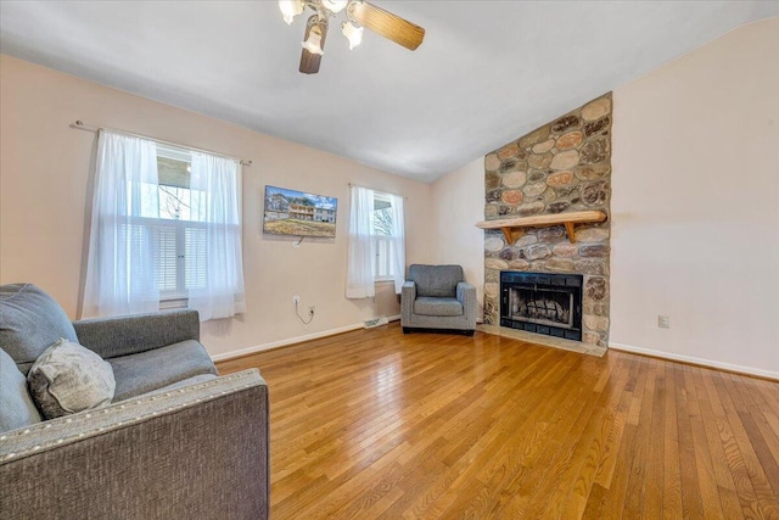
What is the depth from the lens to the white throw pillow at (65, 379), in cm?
97.9
